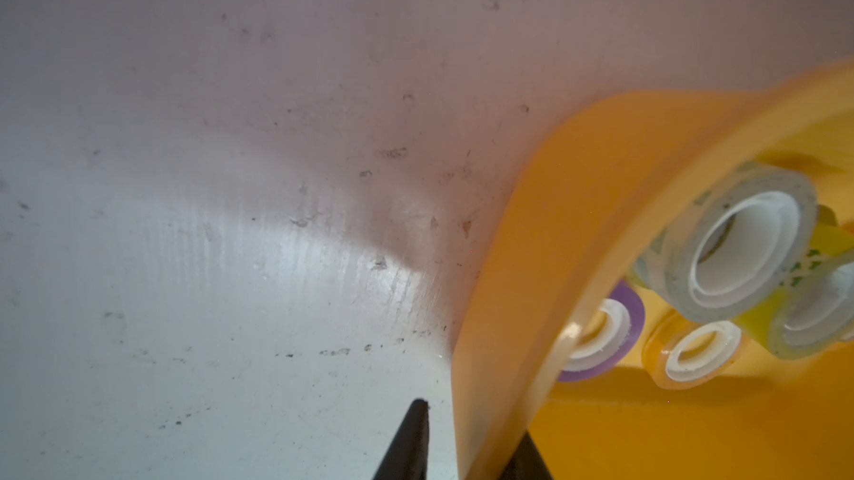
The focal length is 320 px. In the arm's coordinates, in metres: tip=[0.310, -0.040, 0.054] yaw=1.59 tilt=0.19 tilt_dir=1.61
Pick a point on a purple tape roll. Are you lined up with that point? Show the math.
Purple tape roll: pixel (623, 294)
Spot straight below the gripper: (457, 421)
Gap right in the image ≈ 0.078 m
Gap up in the image ≈ 0.008 m
Image right, in the arm's axes = (cos(yaw), sin(yaw)) = (cos(1.59), sin(1.59)) = (-0.019, 1.000)
Image up, in the arm's axes = (-sin(yaw), cos(yaw)) = (-1.000, -0.019)
Move = gap right * image right + gap up * image up = 0.078 * (-0.019, 1.000) + 0.008 * (-1.000, -0.019) = (-0.009, 0.078) m
Goal = tip + move = (0.310, -0.040) + (-0.009, 0.078) = (0.301, 0.038) m
Length of the move = sqrt((-0.009)^2 + 0.078^2) = 0.079 m
Lined up (within 0.02 m)? 0.079 >= 0.02, so no
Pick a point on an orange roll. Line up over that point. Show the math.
Orange roll: pixel (680, 369)
Spot straight below the gripper: (457, 421)
Gap right in the image ≈ 0.127 m
Gap up in the image ≈ -0.045 m, ignoring height (the point only appears above the landing spot because of the viewpoint)
Image right, in the arm's axes = (cos(yaw), sin(yaw)) = (cos(1.59), sin(1.59)) = (-0.019, 1.000)
Image up, in the arm's axes = (-sin(yaw), cos(yaw)) = (-1.000, -0.019)
Move = gap right * image right + gap up * image up = 0.127 * (-0.019, 1.000) + (-0.045) * (-1.000, -0.019) = (0.043, 0.128) m
Goal = tip + move = (0.310, -0.040) + (0.043, 0.128) = (0.353, 0.088) m
Length of the move = sqrt(0.043^2 + 0.128^2) = 0.135 m
Lined up already (within 0.02 m)? 0.135 >= 0.02, so no
